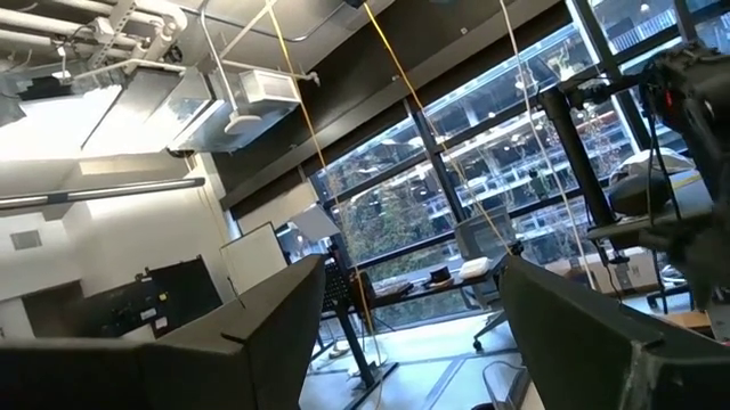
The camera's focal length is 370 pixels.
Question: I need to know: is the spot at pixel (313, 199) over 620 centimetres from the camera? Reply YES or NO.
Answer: NO

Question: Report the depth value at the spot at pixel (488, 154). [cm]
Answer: 303.6 centimetres

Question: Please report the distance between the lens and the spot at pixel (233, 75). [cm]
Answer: 306.1 centimetres

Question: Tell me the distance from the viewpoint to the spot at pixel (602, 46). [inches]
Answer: 96.9 inches

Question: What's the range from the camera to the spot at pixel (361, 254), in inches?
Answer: 145.1 inches

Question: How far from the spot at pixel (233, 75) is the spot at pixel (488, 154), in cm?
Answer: 221.7 centimetres

